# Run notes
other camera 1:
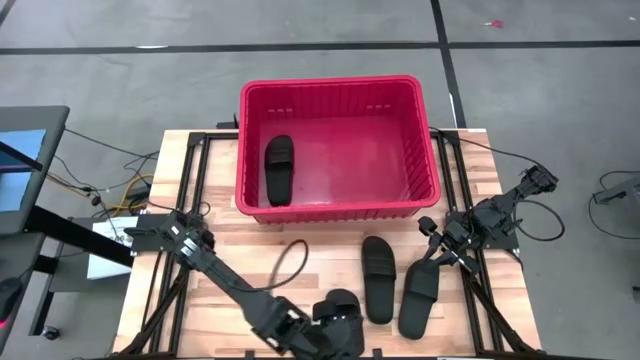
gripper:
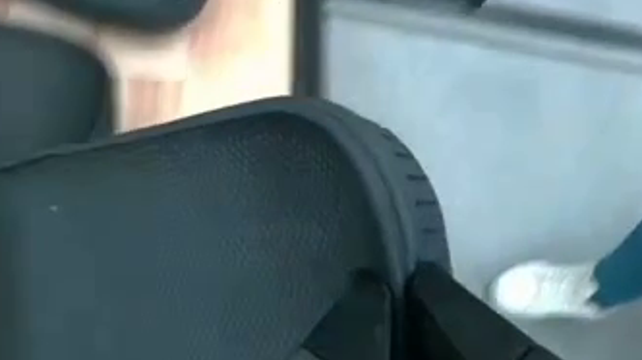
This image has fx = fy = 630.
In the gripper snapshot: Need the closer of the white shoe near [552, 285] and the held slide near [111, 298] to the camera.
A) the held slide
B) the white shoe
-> A
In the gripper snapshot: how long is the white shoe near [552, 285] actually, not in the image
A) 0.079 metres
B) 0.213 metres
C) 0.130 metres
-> B
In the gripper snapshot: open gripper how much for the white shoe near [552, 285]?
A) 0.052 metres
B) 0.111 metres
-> B
